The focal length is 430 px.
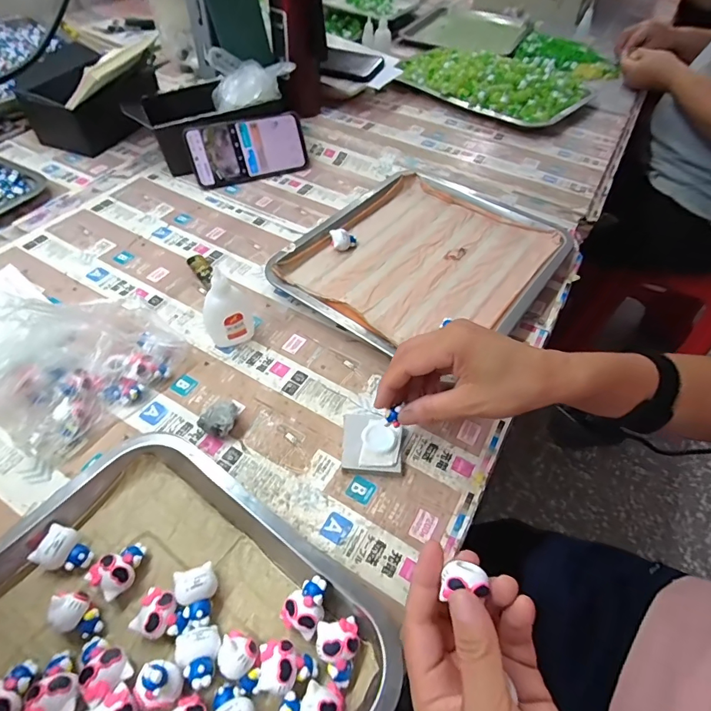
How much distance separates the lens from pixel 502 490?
1075 mm

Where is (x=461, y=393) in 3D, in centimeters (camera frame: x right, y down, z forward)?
(7.7, 2.7, 31.4)

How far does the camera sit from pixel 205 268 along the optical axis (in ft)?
1.62

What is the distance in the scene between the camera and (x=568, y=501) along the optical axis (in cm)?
106.1

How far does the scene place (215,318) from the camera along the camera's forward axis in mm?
408

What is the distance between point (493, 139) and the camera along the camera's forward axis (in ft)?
2.23

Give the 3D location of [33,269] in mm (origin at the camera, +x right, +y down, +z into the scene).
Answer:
(-363, -97, 489)

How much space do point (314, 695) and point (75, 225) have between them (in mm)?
562

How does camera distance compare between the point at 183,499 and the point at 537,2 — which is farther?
the point at 537,2

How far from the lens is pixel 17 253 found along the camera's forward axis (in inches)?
19.82

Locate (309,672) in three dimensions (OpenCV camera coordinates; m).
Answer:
(-0.027, 0.188, 0.259)

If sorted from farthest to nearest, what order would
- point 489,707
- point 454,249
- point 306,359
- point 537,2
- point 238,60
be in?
point 537,2, point 238,60, point 454,249, point 306,359, point 489,707

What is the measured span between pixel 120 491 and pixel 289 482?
0.13m

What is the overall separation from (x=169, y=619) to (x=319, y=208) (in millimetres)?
493

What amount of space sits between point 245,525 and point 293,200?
0.44 meters

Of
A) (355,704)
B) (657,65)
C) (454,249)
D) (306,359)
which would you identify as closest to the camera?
(355,704)

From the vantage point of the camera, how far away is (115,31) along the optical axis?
82.9 centimetres

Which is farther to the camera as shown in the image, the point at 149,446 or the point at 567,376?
the point at 149,446

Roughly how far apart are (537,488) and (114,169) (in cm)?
109.5

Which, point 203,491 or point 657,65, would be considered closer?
point 203,491

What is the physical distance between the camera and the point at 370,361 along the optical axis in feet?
1.43

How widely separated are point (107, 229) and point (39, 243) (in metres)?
0.07

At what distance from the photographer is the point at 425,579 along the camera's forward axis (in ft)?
0.82
